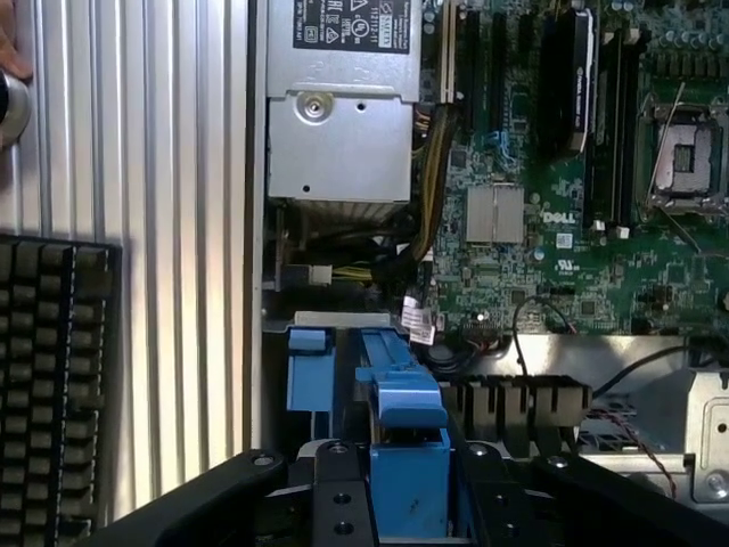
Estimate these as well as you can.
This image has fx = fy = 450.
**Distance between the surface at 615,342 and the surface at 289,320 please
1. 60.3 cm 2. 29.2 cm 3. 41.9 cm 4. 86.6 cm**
2. 29.2 cm

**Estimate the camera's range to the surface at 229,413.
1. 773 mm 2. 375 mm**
2. 375 mm

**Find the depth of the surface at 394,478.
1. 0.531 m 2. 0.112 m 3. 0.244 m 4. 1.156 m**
2. 0.112 m

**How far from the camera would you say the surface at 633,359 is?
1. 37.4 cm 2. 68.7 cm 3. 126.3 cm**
1. 37.4 cm

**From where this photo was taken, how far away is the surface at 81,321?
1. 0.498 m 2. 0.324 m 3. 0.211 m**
2. 0.324 m

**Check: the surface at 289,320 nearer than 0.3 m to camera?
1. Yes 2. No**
1. Yes

